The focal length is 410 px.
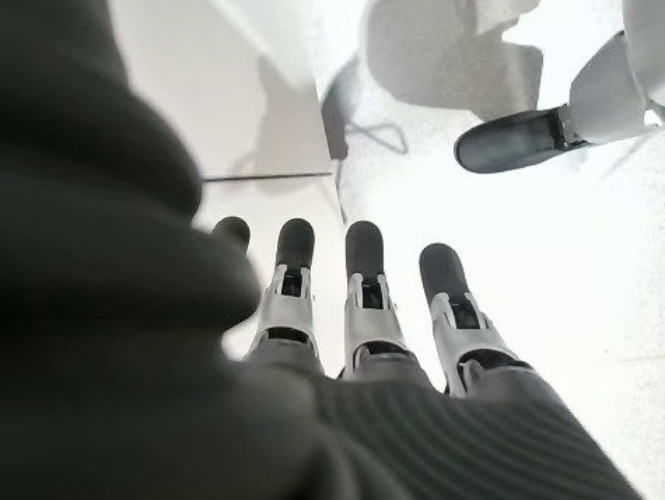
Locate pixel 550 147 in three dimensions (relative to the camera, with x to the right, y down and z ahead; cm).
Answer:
(23.6, -11.2, 47.5)

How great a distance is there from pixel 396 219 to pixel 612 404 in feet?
1.100

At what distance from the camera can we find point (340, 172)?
55.4cm

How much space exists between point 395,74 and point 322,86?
0.307ft

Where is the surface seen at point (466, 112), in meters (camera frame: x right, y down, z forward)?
(0.163, -0.169, 0.521)

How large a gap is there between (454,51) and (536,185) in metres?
0.190

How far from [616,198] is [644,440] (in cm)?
29.1

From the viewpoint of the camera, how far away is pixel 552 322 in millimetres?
543

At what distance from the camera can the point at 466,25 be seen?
50.3cm

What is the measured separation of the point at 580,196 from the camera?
51.8 cm

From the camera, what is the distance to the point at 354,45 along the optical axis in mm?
527

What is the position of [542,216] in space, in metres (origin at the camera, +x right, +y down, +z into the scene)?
(0.249, -0.042, 0.527)

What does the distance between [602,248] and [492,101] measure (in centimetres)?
21.5

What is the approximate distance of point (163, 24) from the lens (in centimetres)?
21.2

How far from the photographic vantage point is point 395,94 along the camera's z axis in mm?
529

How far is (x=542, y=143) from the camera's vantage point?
47.7cm

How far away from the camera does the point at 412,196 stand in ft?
1.794

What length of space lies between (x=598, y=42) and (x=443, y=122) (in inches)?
7.09
